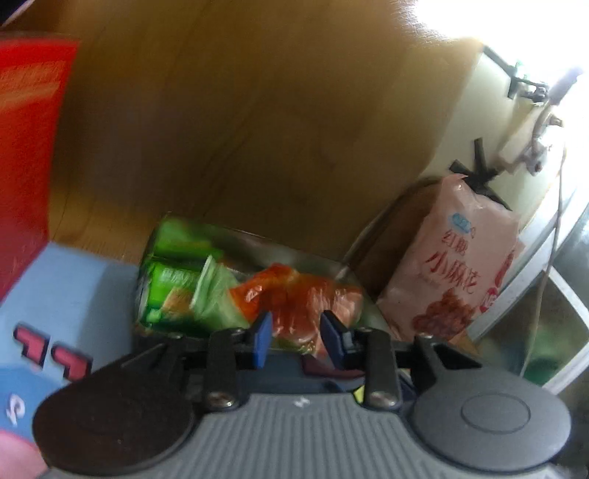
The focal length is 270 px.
Measured in 3D, the distance from the surface at (x=498, y=299) to the surface at (x=365, y=94) is 58 centimeters.
The Euclidean distance from the surface at (x=246, y=71) to the surface at (x=157, y=149) measures 10 centimeters.
The z-distance from the camera to the surface at (x=246, y=71) is 18 centimeters.
The camera is separated from the surface at (x=95, y=211) by 23 centimeters.
